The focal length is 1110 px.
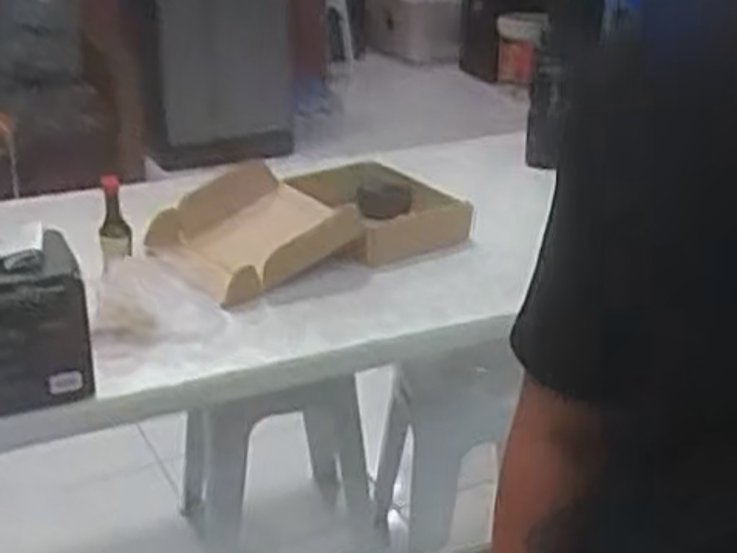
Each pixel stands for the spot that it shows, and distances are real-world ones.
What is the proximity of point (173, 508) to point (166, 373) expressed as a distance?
1.024 metres

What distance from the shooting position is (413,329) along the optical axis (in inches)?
65.25

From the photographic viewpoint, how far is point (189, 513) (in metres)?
2.384

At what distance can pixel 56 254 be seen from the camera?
4.447 ft

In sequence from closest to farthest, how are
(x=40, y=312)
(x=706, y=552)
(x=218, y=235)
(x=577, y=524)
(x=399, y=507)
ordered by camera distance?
(x=706, y=552) → (x=577, y=524) → (x=40, y=312) → (x=218, y=235) → (x=399, y=507)

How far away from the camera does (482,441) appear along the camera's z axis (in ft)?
6.930

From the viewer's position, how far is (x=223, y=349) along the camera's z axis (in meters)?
1.487

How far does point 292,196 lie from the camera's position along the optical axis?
6.069 ft

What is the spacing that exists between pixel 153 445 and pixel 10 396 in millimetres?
1128

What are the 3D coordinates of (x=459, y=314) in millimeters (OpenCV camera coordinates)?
(133, 55, 1601)

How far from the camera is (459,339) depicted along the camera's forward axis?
1.662m

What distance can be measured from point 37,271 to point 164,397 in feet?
0.775

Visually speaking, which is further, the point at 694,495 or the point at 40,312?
the point at 40,312

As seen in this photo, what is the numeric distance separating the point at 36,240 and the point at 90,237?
387mm

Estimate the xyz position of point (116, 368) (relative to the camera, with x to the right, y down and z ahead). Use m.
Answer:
(-0.334, 0.122, 1.491)

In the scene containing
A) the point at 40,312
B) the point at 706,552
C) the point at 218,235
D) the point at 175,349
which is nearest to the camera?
the point at 706,552

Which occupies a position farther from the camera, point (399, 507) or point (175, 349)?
point (399, 507)

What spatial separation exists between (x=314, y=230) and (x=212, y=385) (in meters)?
0.488

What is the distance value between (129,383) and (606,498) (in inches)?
35.49

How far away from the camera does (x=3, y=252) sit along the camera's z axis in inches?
52.69

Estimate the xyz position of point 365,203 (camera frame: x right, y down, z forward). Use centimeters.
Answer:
(-0.5, -13.6, 205.4)

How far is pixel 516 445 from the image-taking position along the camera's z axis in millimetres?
775

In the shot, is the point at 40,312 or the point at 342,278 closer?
the point at 40,312
